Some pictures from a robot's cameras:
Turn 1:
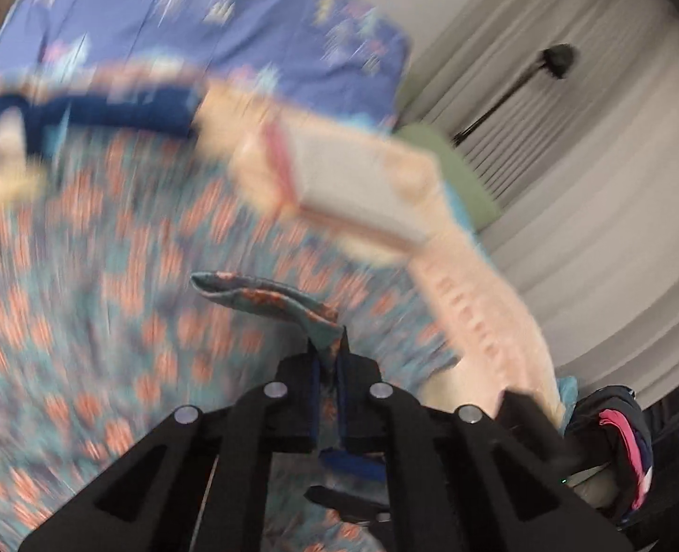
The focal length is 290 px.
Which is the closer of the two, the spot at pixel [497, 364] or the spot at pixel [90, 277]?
the spot at pixel [90, 277]
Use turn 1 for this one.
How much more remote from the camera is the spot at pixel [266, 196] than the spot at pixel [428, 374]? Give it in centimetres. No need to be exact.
about 5 cm
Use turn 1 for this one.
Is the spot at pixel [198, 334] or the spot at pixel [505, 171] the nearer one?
the spot at pixel [198, 334]
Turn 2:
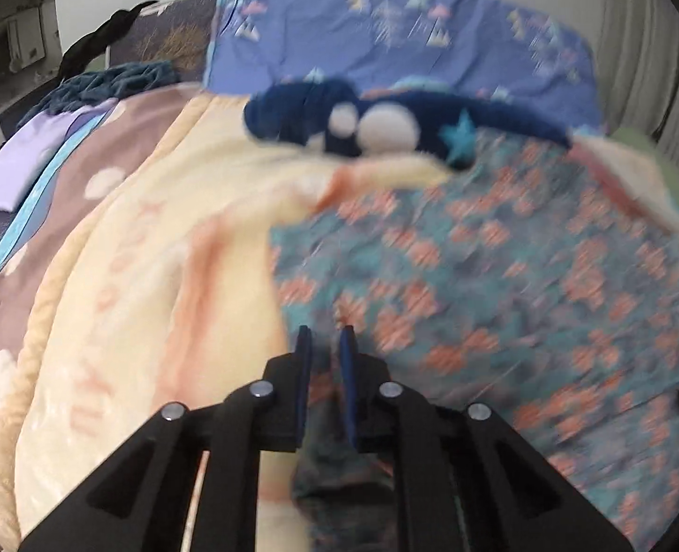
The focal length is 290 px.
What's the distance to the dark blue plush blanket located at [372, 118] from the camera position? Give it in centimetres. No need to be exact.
about 25 cm
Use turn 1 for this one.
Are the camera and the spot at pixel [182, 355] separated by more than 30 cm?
no
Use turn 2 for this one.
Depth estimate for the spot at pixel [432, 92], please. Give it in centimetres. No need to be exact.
about 25 cm
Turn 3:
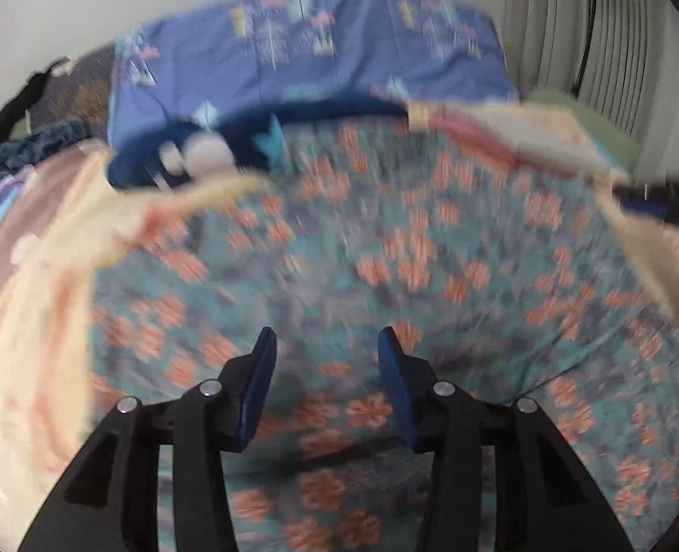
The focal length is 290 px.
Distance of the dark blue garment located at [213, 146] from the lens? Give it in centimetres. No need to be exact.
about 26 cm
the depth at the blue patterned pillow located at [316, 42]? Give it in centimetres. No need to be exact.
about 70 cm
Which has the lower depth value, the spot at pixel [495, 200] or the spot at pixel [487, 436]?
the spot at pixel [487, 436]
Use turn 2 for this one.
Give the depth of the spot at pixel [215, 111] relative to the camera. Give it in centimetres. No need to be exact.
about 42 cm
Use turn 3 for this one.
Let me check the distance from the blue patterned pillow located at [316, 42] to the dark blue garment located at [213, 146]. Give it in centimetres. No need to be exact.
about 76 cm
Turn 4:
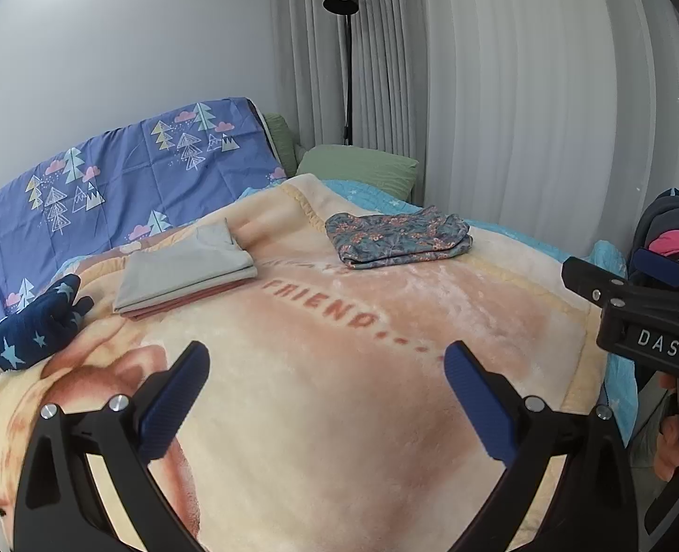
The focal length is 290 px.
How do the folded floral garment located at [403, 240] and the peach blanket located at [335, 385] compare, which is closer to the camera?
the peach blanket
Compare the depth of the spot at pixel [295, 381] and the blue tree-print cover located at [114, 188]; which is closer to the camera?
the spot at pixel [295, 381]
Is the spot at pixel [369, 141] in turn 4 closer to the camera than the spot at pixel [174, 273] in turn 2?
no
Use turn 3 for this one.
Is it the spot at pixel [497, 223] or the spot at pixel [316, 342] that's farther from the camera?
the spot at pixel [497, 223]
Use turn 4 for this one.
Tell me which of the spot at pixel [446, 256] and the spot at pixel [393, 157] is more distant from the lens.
the spot at pixel [393, 157]
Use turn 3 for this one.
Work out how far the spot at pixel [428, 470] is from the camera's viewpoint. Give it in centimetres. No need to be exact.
about 10 cm
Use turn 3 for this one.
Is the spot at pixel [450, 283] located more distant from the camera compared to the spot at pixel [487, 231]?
no
